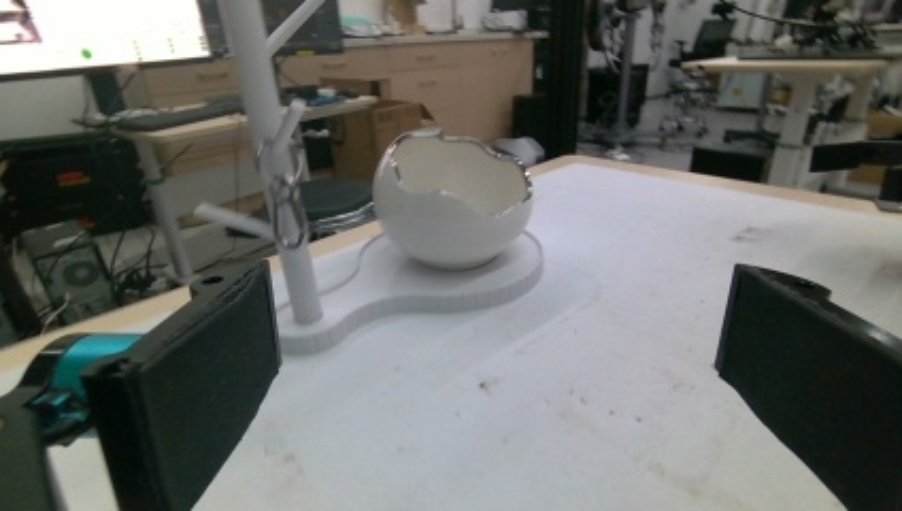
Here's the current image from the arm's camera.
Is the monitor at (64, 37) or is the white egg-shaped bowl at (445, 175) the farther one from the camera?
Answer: the monitor
